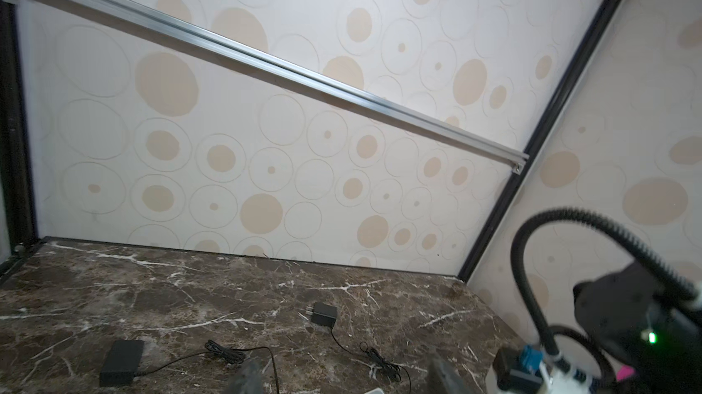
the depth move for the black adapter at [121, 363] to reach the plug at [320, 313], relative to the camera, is farther
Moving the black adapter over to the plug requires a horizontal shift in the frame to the right.
